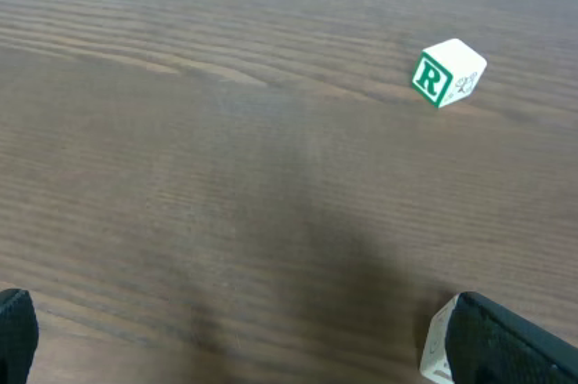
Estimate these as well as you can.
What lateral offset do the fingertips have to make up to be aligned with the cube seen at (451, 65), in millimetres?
right by 135 millimetres

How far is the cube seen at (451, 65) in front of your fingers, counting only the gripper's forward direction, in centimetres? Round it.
21 centimetres

